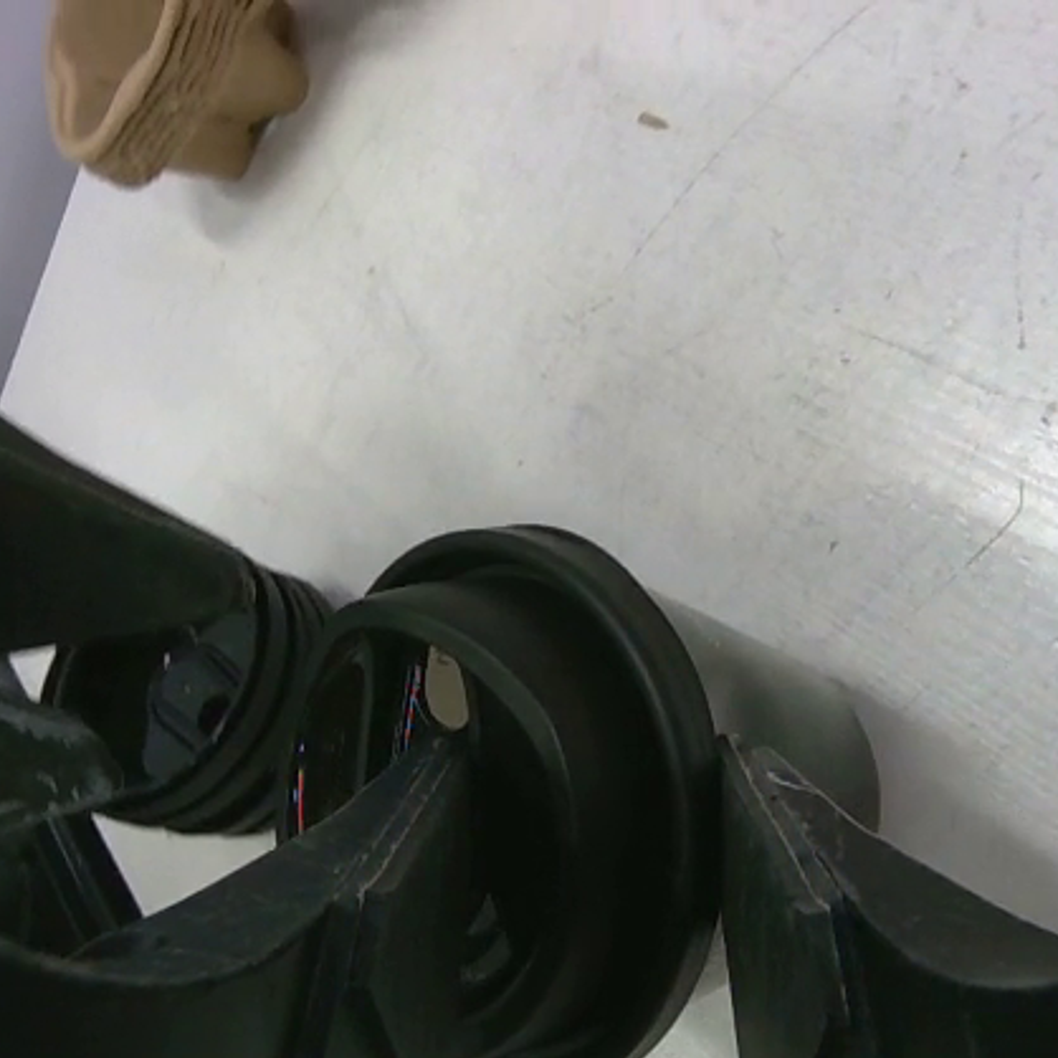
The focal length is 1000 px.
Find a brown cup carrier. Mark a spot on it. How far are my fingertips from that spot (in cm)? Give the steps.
Where the fingertips would meet: pixel (582, 729), depth ≈ 14.9 cm
Brown cup carrier: pixel (160, 87), depth ≈ 35.3 cm
Forward = object depth − fingertip depth = 35.3 − 14.9 = 20.4 cm
Right of the fingertips ≈ -15.5 cm
Down from the fingertips ≈ -20.4 cm
Straight-line distance = √(forward² + right² + down²) = √(20.4² + (-15.5)² + (-20.4)²) = 32.8 cm
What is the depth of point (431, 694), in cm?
15.2
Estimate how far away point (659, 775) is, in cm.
13.3
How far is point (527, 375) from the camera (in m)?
0.299
